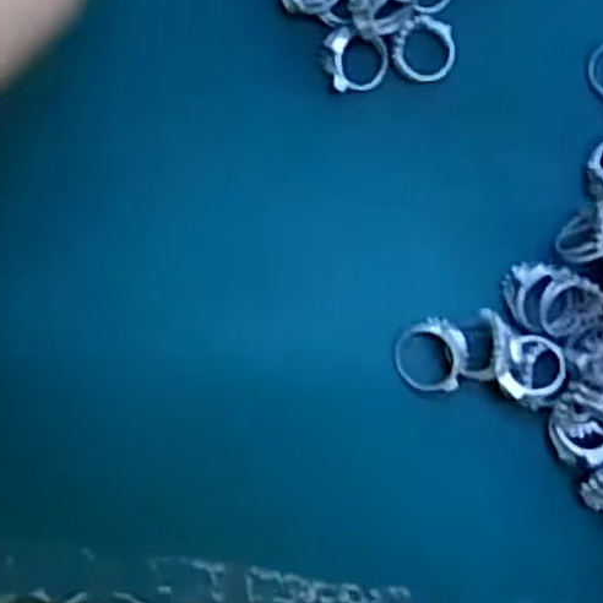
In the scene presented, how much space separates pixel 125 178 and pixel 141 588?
0.131m

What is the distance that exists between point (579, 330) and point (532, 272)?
0.027m

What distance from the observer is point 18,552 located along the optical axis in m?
0.305

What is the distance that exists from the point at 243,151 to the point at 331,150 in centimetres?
3.1

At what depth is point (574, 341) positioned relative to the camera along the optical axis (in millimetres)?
319

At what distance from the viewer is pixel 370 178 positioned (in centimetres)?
33.2

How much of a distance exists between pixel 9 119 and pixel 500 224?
6.62 inches

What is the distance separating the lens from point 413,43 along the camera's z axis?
1.049ft

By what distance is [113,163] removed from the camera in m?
0.326

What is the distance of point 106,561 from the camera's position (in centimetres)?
30.6

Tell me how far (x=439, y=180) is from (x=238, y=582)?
0.482 ft

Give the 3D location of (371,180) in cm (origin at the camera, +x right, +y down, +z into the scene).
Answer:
(2.5, -4.3, 33.3)

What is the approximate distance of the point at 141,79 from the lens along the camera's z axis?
12.92 inches

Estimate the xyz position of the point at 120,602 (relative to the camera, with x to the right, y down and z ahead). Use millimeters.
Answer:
(-55, 91, 306)

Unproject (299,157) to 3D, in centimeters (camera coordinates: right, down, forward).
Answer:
(-0.1, -5.1, 33.4)

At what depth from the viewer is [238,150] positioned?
334 millimetres

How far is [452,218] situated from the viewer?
33.0 centimetres
